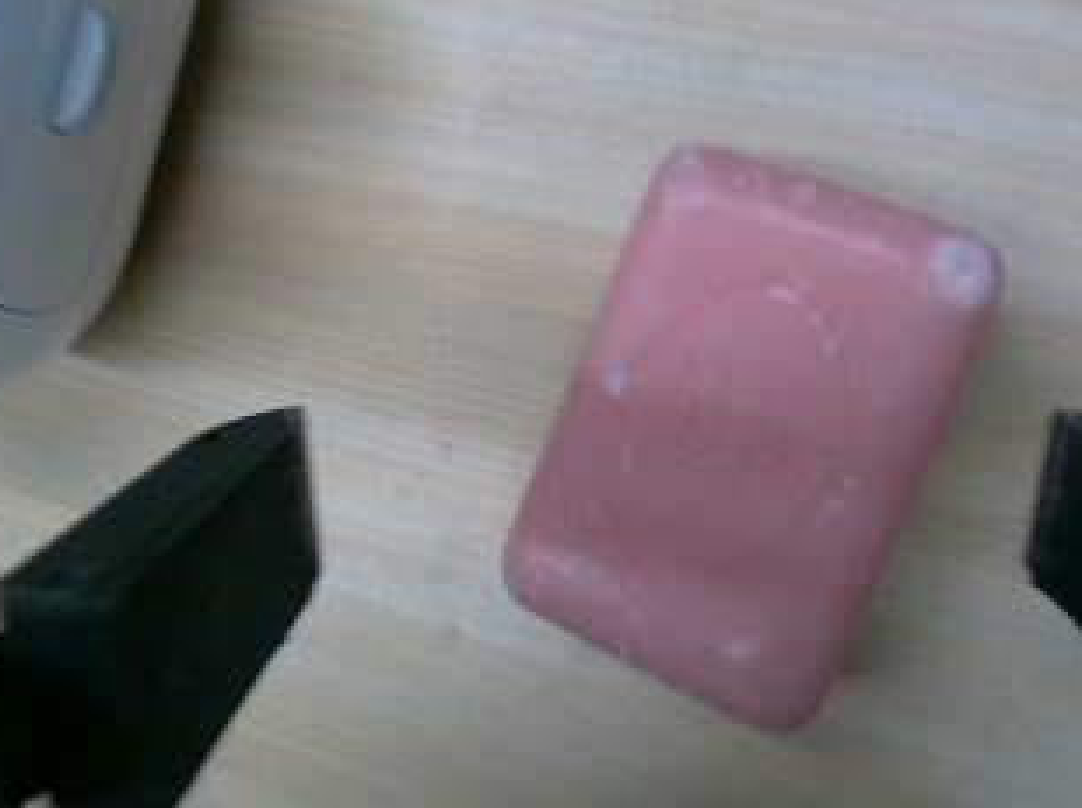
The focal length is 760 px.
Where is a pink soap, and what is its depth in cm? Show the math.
Location: (751, 438)
Edges: (646, 668), (846, 191)
Span in the image = √((846 - 646)² + (668 - 191)²) = 517 px
Physical span ≈ 7.4 cm
Depth = focal length · physical span / span in the image = 760 · 7.4 / 517 = 10.9 cm
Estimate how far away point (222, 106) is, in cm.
16.5
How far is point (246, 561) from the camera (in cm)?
7.4
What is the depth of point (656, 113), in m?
0.141
